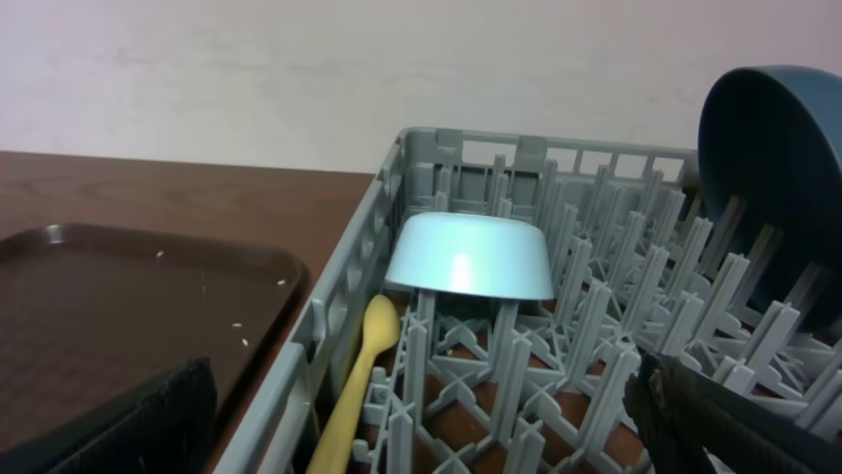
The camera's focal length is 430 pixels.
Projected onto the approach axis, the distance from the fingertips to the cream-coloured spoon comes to 178 millimetres.
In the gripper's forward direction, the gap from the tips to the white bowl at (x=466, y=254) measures 155 millimetres.
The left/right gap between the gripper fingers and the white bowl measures 28 millimetres to the right.
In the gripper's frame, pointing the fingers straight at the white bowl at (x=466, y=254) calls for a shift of 28 millimetres to the right and 45 millimetres down.
